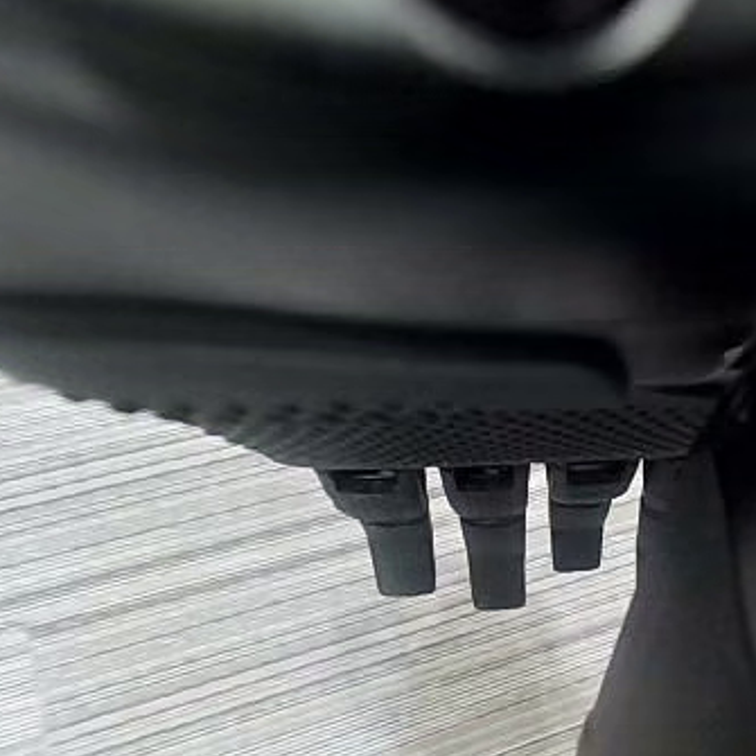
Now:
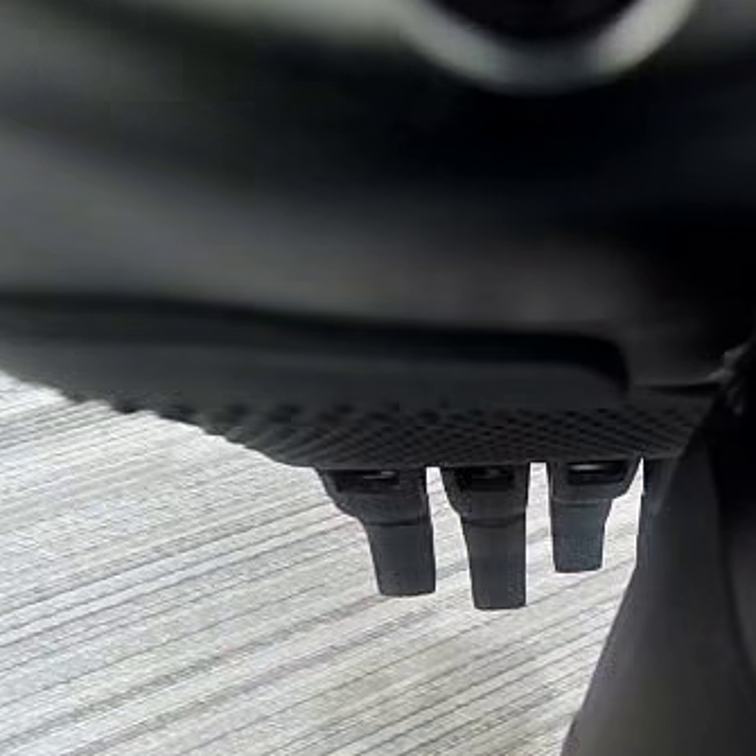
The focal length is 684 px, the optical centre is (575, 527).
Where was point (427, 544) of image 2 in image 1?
on the gripper
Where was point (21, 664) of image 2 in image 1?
[53, 523]
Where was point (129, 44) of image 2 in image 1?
on the gripper
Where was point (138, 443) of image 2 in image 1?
hidden
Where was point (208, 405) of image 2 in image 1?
on the gripper
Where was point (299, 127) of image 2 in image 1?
on the gripper
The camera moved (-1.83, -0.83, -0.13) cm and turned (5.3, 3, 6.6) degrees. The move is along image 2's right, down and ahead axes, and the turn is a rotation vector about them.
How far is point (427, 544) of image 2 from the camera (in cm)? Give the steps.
Match in image 1: it moves with the camera, so can't triangulate
Depth by eye ≈ 14.9 cm
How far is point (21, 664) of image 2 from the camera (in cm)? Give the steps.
Match in image 1: (53, 523)
Lens distortion: small
With the camera's turn undone = (53, 523) rotated by (-5.3, -3, -6.6) degrees = (-4, 653)
Disparity in x = -4 − 21 = -25 px
Pixels from centre = -4 − 575 = -579 px
Depth = (focal length × move right − pixels from centre × move ahead) / disparity = (684 × (-1.83) − (-579) × (-0.13)) / (-25) = (-1251.72 − 75.27) / (-25) = -1326.99 / (-25) = 53.1 cm
